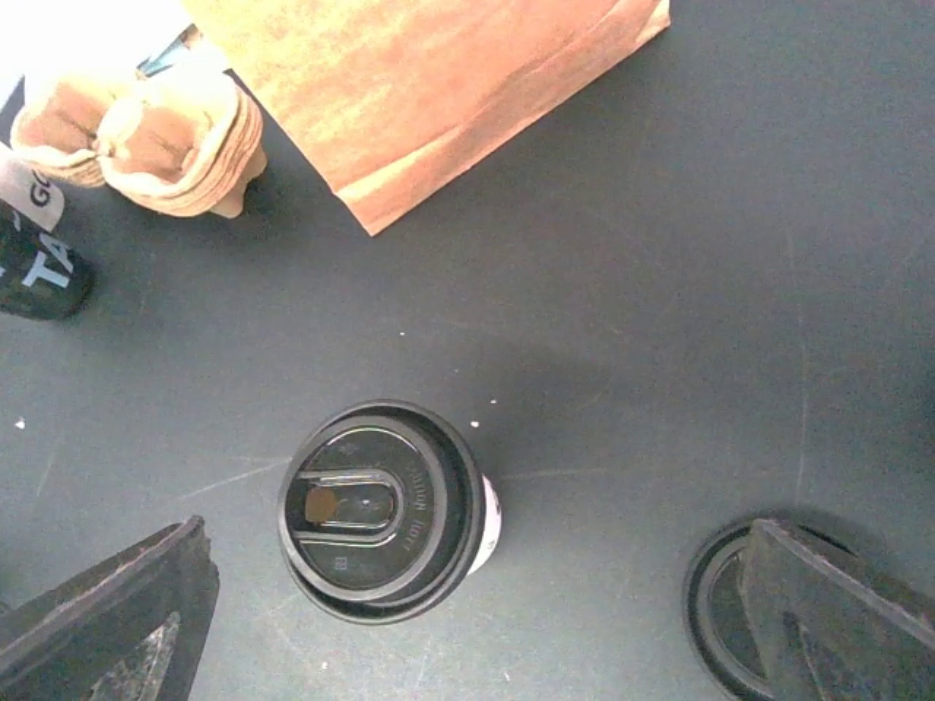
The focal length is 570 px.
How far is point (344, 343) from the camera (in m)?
0.390
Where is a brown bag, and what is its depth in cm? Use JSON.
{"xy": [395, 94], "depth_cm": 31.2}
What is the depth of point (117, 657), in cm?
7.1
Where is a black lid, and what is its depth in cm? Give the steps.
Position in the image: (382, 500)
Endpoints: (381, 402), (381, 621)
Size in the image = 621 − 402 = 219 px
True size ≈ 8.6 cm
Distance from the camera = focal length × true size ÷ size in the image = 570 × 8.6 ÷ 219 = 22.4 cm
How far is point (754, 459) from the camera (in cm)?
30.2
